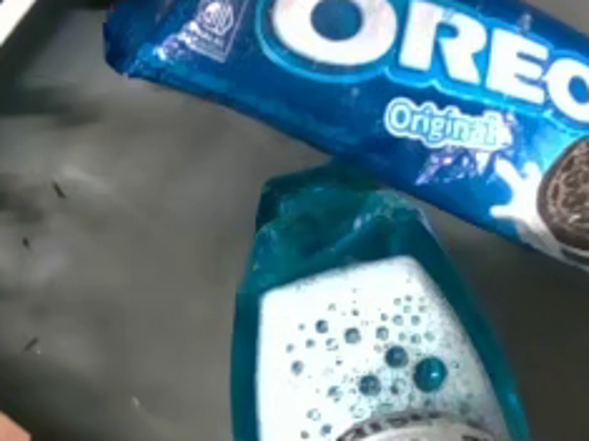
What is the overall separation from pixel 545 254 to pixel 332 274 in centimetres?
13.2

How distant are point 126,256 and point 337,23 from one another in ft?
0.28

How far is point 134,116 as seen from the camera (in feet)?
0.73

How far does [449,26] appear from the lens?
202mm

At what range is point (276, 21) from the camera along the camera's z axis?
19.7cm

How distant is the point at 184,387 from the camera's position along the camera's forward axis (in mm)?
232

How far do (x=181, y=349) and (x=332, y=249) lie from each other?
0.444ft

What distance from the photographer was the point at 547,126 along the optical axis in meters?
0.21

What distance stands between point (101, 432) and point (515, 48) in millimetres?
152

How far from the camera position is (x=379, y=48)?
200 millimetres

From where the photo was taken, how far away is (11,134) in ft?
0.72

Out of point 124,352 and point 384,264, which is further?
point 124,352

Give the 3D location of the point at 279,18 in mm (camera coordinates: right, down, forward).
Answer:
(-3, -47, 197)

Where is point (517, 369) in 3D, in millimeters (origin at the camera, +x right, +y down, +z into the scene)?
(66, 44, 235)

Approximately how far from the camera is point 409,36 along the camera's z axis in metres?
0.20

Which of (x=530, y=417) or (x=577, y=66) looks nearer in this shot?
(x=577, y=66)

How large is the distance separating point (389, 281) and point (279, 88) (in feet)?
0.36

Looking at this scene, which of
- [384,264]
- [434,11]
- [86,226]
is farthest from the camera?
[86,226]

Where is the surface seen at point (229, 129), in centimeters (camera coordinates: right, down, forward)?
(-1.7, -2.4, 22.5)

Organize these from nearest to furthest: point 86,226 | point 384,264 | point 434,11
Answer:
point 384,264
point 434,11
point 86,226

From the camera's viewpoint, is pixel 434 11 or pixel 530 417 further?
pixel 530 417

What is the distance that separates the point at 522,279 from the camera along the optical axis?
233mm

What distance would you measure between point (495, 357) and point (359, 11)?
4.49 inches
